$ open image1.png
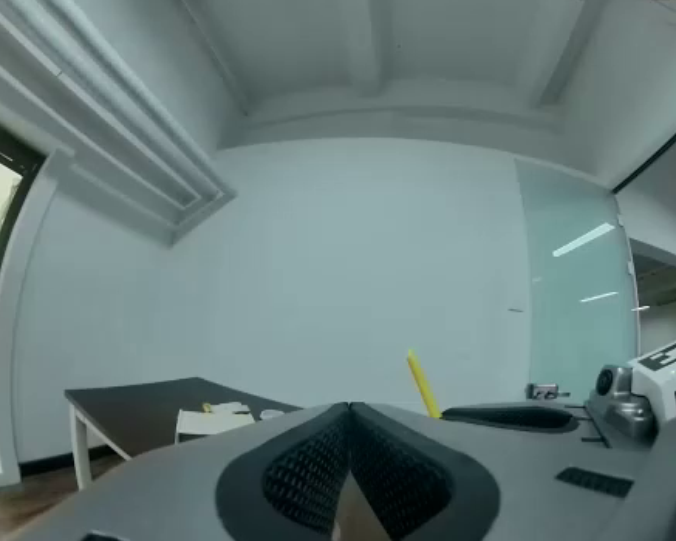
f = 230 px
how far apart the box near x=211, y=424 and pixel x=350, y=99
Approx. 2.77 metres

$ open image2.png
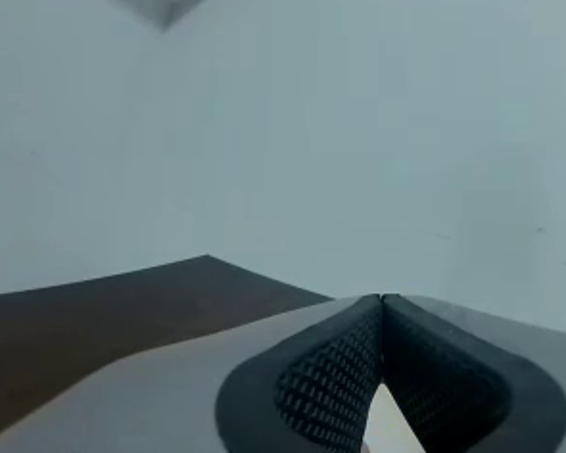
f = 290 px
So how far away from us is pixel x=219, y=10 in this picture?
Approx. 1.10 metres

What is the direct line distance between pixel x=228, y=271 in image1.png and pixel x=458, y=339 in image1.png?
Approx. 1.54 metres

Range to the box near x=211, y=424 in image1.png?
Approx. 0.70 metres

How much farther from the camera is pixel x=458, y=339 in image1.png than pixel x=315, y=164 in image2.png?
0.23 metres

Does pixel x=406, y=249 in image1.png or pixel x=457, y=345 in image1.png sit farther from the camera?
Pixel x=406, y=249 in image1.png

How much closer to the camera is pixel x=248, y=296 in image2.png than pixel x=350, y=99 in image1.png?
1.27 metres

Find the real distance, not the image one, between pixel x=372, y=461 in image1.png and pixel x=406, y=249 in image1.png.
Approx. 1.38 metres

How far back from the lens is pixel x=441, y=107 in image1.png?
Approx. 1.91 metres

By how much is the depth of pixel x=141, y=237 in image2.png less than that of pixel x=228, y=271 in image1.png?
0.24 metres

